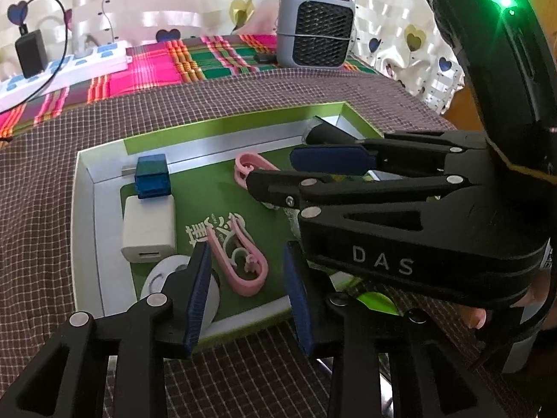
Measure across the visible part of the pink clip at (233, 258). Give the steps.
Real size: about 2.2 cm
Opposite edges: (220, 266), (256, 247)
Size in the image = sqrt((256 - 220)^2 + (266 - 247)^2) = 41 px
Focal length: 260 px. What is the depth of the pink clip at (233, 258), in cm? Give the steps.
Depth = focal length * real size / size in the image = 260 * 2.2 / 41 = 14.0 cm
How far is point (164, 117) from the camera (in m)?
0.25
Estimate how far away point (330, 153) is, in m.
0.15
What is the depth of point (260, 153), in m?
0.22
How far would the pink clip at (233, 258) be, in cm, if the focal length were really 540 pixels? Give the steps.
Depth = focal length * real size / size in the image = 540 * 2.2 / 41 = 29.0 cm
